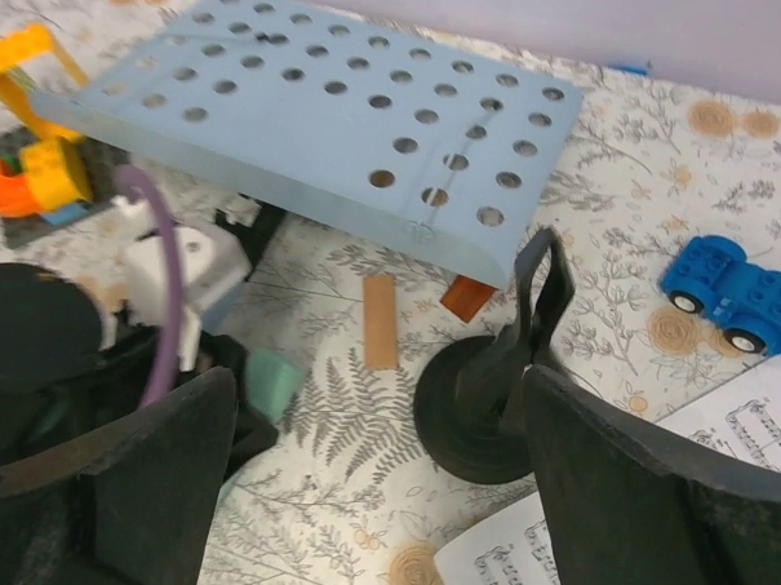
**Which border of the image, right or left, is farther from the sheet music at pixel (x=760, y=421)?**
left

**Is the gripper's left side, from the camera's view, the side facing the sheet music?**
no

